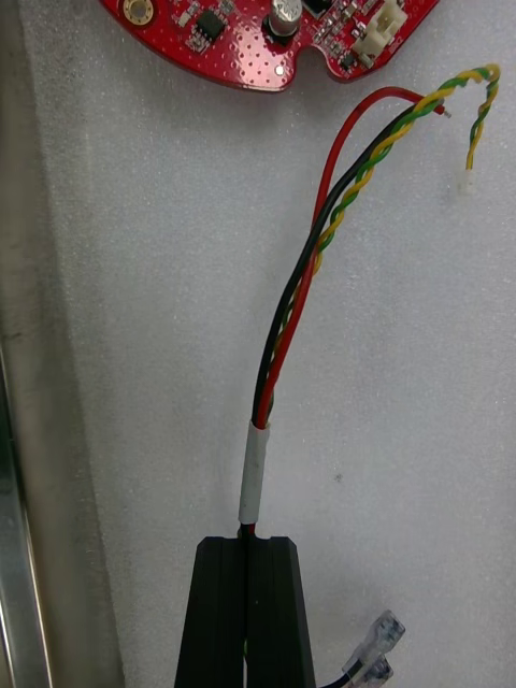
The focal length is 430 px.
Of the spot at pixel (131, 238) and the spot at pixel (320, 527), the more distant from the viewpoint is the spot at pixel (320, 527).
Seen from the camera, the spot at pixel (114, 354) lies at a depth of 11.5 cm.
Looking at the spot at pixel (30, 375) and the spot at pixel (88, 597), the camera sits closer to the spot at pixel (30, 375).
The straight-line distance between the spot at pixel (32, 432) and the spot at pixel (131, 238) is 5.4 cm.
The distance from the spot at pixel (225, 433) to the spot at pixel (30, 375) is 5.3 cm.
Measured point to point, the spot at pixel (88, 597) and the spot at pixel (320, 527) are 7.4 cm apart.
